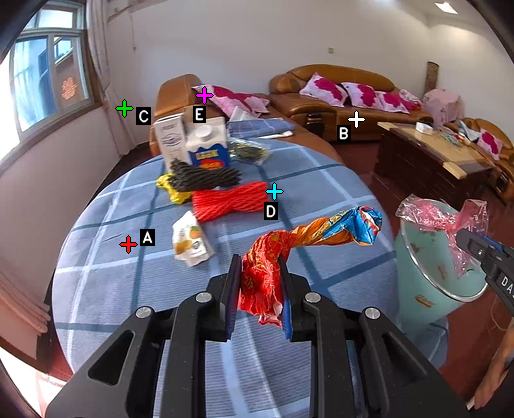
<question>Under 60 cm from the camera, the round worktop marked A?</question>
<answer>yep</answer>
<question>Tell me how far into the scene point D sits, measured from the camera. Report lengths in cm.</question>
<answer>32.3 cm</answer>
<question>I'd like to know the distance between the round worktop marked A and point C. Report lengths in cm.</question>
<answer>261.2 cm</answer>
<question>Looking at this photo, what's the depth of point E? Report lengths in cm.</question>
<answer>120.1 cm</answer>
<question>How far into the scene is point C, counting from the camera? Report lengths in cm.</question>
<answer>187.9 cm</answer>
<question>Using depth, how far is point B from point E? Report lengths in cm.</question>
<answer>146.1 cm</answer>
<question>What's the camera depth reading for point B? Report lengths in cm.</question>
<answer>168.3 cm</answer>
